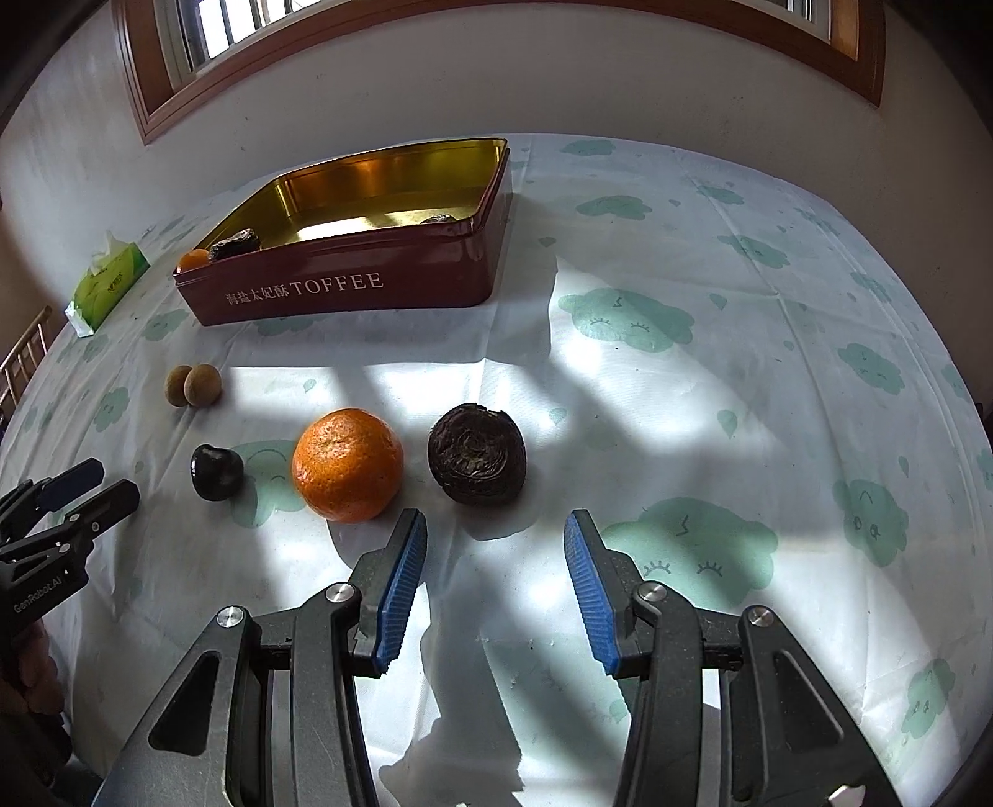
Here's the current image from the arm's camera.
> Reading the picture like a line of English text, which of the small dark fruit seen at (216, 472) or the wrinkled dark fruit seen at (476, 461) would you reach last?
the wrinkled dark fruit
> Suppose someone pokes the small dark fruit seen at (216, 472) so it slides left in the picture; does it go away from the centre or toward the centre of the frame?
away from the centre
